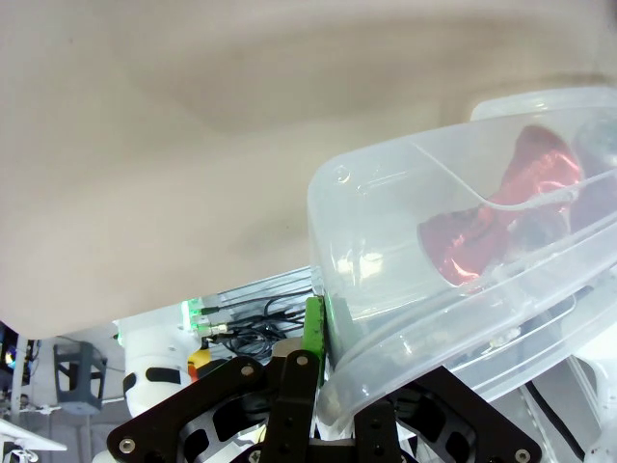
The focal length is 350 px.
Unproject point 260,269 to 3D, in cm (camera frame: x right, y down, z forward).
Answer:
(-5.8, 4.0, 42.3)

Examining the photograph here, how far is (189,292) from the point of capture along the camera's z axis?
0.420m

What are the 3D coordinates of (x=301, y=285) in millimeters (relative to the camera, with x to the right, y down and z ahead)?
(-14, 101, 713)

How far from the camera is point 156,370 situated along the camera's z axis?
47.4cm

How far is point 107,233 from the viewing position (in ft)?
1.041

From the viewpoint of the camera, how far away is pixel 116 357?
2.141 meters

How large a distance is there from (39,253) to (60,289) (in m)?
0.068

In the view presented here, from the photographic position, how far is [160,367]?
0.479m

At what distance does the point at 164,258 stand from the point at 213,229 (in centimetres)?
7.0

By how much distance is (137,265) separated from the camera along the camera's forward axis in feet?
1.184

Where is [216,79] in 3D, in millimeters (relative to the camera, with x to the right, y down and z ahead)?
(-70, -119, 242)

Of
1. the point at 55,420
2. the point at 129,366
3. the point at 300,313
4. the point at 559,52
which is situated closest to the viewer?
the point at 559,52

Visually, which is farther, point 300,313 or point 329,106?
point 300,313

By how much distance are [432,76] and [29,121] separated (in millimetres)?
352

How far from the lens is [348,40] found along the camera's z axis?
244mm

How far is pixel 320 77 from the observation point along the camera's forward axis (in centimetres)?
26.2

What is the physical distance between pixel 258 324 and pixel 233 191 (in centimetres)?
48.6

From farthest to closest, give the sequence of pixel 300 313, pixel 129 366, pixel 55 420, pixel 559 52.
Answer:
pixel 55 420, pixel 300 313, pixel 129 366, pixel 559 52

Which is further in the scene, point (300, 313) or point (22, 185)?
point (300, 313)

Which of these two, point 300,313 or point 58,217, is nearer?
point 58,217

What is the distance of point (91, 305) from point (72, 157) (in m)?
0.227

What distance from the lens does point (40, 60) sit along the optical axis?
0.585 ft

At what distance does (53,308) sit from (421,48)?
52.0 centimetres
